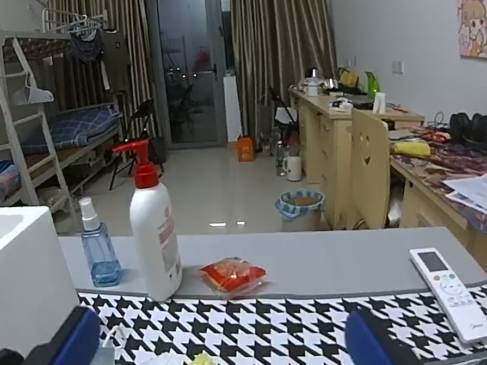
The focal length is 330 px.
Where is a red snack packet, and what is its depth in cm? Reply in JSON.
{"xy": [233, 276], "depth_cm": 41.2}
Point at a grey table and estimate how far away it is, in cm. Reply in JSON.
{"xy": [330, 257], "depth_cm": 47.3}
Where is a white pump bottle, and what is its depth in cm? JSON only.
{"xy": [156, 240], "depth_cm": 38.0}
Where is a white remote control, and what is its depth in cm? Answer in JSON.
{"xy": [451, 295], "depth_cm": 33.3}
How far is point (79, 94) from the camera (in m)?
3.642
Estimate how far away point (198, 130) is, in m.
3.981
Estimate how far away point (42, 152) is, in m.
2.806
